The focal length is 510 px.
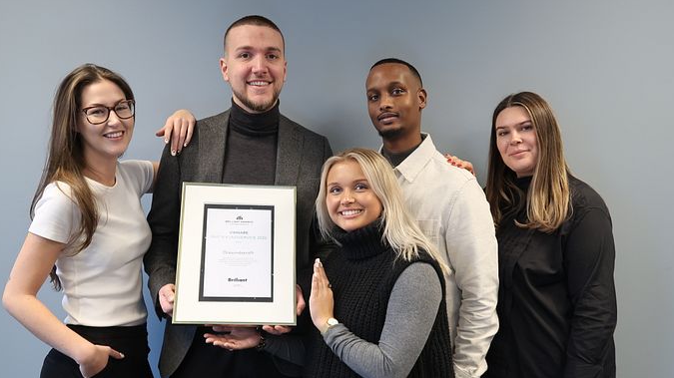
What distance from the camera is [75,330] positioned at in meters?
1.43

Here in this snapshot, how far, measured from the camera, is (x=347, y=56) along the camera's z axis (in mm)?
2087

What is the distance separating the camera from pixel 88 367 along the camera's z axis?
1348 mm

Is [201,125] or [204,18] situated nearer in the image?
[201,125]

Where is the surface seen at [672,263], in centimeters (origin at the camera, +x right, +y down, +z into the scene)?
(127, 28, 193)

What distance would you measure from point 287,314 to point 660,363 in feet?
4.88

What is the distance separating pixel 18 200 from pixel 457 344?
1768 millimetres

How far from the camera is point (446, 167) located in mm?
1703

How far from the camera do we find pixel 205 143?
1709 mm

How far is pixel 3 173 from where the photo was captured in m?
2.03

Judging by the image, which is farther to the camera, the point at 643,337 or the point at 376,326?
the point at 643,337

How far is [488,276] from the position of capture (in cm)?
157

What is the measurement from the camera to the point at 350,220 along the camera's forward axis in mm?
1396

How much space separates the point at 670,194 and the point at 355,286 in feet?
4.48

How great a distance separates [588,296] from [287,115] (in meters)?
1.29

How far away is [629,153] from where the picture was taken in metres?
1.96

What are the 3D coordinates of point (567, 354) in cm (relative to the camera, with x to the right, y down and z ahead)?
(72, 52, 159)

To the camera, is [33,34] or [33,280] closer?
[33,280]

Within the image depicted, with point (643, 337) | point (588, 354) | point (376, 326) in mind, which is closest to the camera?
point (376, 326)

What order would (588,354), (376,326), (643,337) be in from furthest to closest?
(643,337) > (588,354) > (376,326)

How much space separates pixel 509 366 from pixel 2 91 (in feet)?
7.09

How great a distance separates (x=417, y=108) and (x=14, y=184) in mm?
1619

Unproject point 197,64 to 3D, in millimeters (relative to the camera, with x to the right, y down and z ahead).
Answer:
(-570, -509, 2075)
